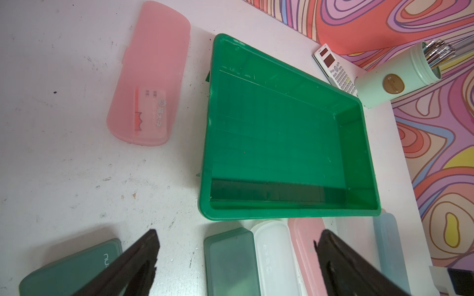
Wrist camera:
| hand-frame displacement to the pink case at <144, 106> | 4.9 inches left, 1.3 inches up, 6.1 inches forward. |
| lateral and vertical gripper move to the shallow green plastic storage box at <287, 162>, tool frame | 3.8 inches right, 3.4 inches down. |
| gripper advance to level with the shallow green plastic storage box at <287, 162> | 8.3 inches. |
